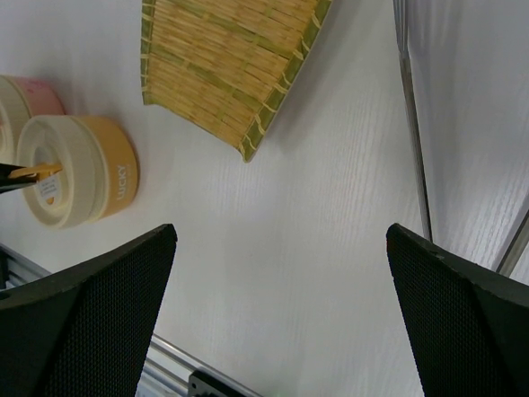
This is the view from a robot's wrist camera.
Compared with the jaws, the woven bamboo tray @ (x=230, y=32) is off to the left.
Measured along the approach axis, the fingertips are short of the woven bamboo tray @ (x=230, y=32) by 0.196 m.
